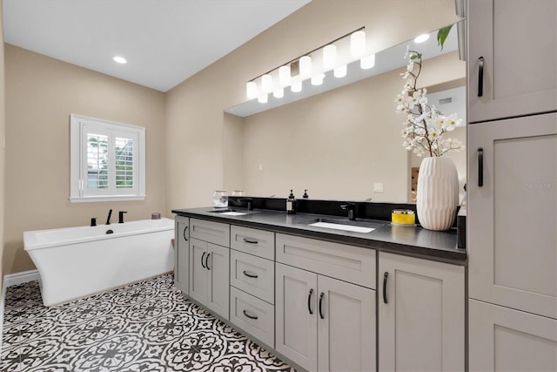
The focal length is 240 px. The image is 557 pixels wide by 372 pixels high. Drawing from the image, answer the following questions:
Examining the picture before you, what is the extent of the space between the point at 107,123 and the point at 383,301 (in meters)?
4.18

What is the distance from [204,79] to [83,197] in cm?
235

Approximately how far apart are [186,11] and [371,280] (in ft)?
9.11

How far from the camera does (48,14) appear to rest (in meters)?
2.38

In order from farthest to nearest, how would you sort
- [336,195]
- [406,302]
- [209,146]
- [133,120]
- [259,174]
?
[133,120] > [209,146] > [259,174] > [336,195] > [406,302]

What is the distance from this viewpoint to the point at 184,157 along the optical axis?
12.5 ft

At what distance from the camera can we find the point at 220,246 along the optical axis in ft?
6.53

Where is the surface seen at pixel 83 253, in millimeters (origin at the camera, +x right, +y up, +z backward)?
(-2023, -706, -2535)

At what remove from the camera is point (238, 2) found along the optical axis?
2234mm

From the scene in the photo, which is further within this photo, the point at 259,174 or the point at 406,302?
the point at 259,174

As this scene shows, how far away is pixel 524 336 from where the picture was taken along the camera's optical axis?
2.75 ft

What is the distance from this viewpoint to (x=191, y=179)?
367 cm

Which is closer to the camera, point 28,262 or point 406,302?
point 406,302

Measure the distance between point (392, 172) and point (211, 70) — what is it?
278 cm

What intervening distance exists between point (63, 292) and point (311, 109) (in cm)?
299

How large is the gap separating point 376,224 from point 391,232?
13.5 inches

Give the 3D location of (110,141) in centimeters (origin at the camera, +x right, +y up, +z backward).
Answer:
(-251, 67, -366)

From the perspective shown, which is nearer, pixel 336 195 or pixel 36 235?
pixel 336 195

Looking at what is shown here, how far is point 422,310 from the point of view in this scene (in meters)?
1.03

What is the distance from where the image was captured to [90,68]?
3430mm

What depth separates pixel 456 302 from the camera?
0.95 m

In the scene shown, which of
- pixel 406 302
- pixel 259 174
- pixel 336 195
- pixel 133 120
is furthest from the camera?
pixel 133 120

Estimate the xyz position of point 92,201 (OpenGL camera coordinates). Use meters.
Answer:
(-2.66, -0.22, -3.49)
